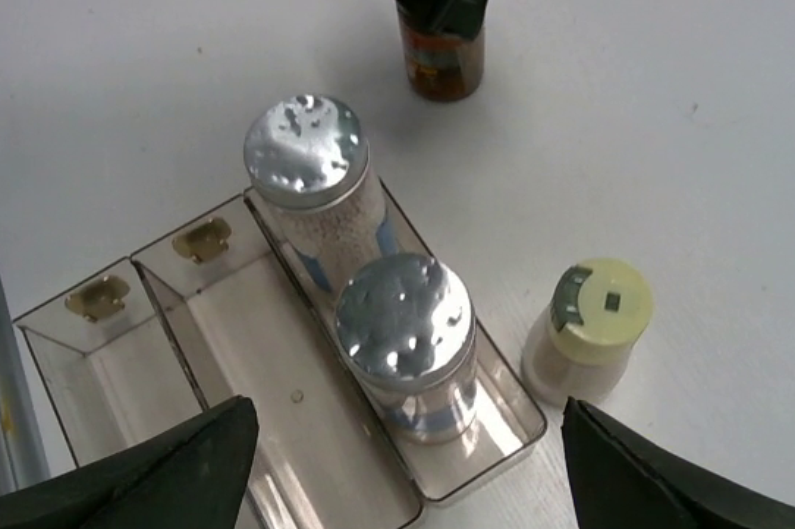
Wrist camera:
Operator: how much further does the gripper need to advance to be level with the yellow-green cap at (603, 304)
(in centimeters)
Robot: 11.1 cm
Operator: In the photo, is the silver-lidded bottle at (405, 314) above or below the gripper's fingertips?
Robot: Above
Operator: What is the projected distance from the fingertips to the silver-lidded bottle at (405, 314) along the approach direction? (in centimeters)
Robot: 7.6 cm
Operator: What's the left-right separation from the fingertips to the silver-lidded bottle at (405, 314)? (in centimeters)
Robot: Left 0.5 cm
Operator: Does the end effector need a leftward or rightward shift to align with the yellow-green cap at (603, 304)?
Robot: Right
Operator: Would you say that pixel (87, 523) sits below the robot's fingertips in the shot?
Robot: Yes
